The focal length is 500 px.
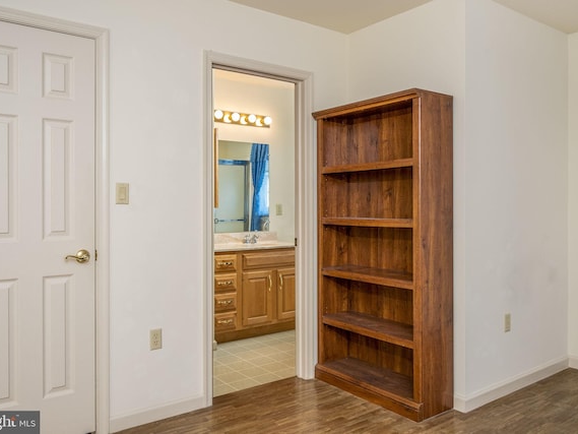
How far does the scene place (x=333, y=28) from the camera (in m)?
3.49

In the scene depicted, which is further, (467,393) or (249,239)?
(249,239)

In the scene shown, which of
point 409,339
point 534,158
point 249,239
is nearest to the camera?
point 409,339

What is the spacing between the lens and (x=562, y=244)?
3.60m

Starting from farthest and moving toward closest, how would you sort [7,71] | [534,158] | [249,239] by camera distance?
[249,239]
[534,158]
[7,71]

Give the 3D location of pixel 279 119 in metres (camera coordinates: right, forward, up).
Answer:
(-0.10, 5.32, 1.04)

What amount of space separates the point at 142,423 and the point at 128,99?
1748 millimetres

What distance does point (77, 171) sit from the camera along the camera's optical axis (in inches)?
99.4

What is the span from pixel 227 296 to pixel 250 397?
1.42 metres

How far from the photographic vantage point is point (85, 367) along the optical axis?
8.39 ft

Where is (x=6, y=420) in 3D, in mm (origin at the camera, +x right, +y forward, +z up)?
(-1332, 2363, -959)

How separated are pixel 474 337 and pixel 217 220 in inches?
109

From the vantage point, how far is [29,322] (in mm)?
2403

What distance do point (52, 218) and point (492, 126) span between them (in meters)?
2.53

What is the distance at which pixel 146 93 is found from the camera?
2.71 metres

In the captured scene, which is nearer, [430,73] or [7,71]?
[7,71]

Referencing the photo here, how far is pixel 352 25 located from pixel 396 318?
6.58 feet

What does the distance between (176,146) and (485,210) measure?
1.86 m

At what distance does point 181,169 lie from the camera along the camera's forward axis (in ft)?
9.32

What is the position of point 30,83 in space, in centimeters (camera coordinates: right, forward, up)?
(-123, 238, 63)

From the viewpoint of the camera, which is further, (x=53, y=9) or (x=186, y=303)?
(x=186, y=303)

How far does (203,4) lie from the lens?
2916 mm

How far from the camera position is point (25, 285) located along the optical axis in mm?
2383
